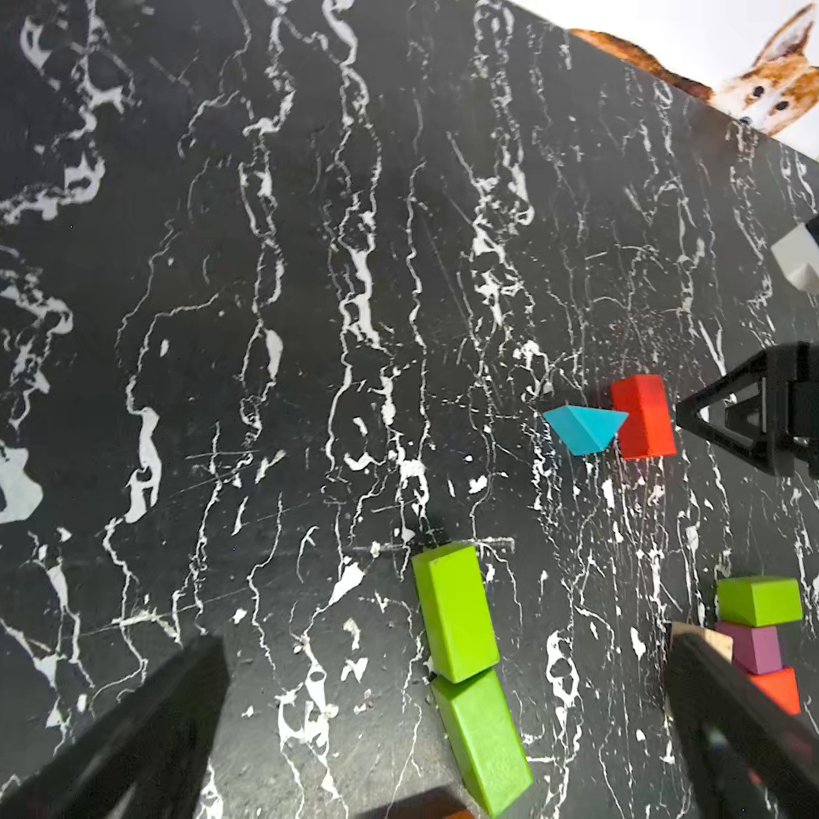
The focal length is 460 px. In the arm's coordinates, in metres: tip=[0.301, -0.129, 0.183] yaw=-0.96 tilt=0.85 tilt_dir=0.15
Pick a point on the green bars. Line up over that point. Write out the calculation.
Green bars: pixel (456, 609)
Going straight down, the gripper lands at: (302, 585)
Gap right in the picture ≈ 0.075 m
Gap up in the picture ≈ -0.013 m
Picture right, in the arm's axes = (cos(yaw), sin(yaw)) = (cos(-0.96), sin(-0.96)) = (0.574, -0.819)
Picture up, in the arm's axes = (-sin(yaw), cos(yaw)) = (0.819, 0.574)
Move = gap right × picture right + gap up × picture up = 0.075 × (0.574, -0.819) + (-0.013) × (0.819, 0.574) = (0.032, -0.069) m
New position = tip + move = (0.301, -0.129) + (0.032, -0.069) = (0.333, -0.198) m
Distance to move = √(0.032² + (-0.069)²) = 0.076 m
Already lined up (within 0.02 m)? 0.076 ≥ 0.02, so no
